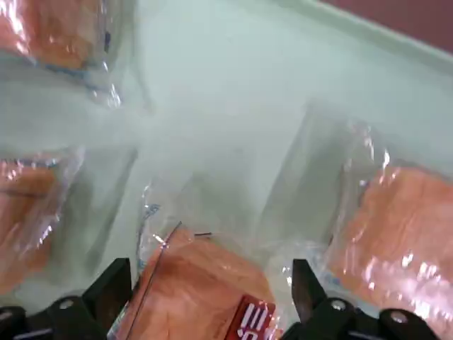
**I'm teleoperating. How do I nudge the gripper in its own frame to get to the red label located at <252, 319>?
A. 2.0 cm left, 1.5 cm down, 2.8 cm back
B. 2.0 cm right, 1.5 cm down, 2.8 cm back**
B

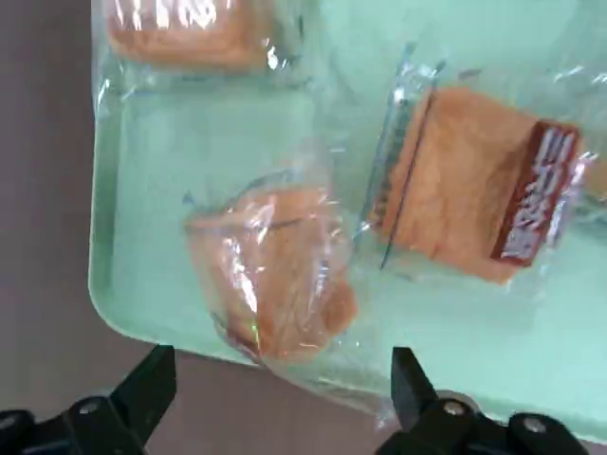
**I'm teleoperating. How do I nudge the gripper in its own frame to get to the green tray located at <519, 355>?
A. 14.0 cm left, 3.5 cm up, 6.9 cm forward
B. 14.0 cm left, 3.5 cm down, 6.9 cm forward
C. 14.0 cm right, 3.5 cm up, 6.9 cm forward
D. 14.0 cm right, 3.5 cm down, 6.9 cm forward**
D

